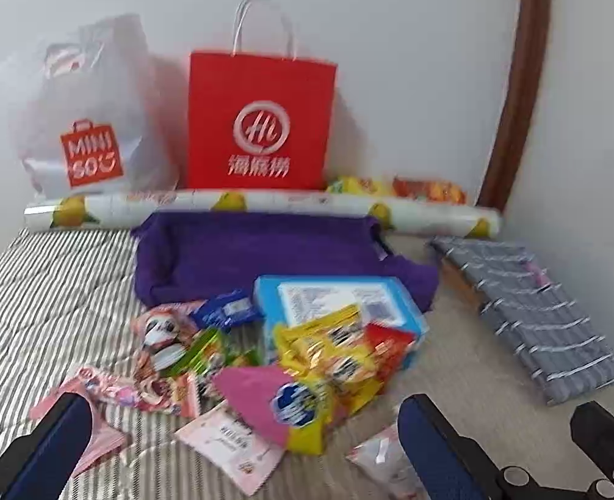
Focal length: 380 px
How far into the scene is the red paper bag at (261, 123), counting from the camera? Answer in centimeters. Approx. 55.9 cm.
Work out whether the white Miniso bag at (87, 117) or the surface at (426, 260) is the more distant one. The surface at (426, 260).
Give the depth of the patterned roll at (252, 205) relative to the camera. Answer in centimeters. Approx. 56.4 cm.
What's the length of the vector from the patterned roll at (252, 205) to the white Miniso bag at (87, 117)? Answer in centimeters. Approx. 28.3 cm.
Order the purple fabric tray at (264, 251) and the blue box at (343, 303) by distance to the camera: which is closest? The blue box.
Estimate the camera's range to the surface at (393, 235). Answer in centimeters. Approx. 66.2 cm.
